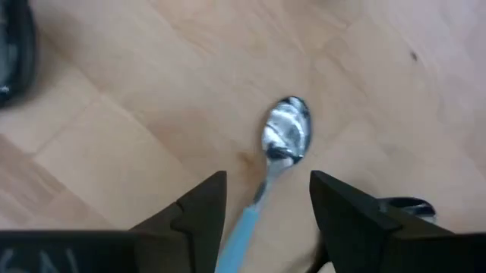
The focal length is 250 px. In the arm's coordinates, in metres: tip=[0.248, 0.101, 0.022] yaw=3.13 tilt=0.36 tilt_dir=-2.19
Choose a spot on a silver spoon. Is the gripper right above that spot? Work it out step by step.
Silver spoon: at (287, 130)
Going straight down, the gripper lands at: (252, 166)
Error right in the image ≈ 0.019 m
Error up in the image ≈ 0.020 m
Image right, in the arm's axes = (cos(yaw), sin(yaw)) = (cos(3.13), sin(3.13)) = (-1.000, 0.012)
Image up, in the arm's axes = (-sin(yaw), cos(yaw)) = (-0.012, -1.000)
Move = error right × image right + error up × image up = 0.019 × (-1.000, 0.012) + 0.020 × (-0.012, -1.000) = (-0.019, -0.020) m
New position = tip + move = (0.248, 0.101) + (-0.019, -0.020) = (0.229, 0.081) m
Distance to move = √((-0.019)² + (-0.020)²) = 0.028 m
Lined up (within 0.02 m)? 0.028 ≥ 0.02, so no
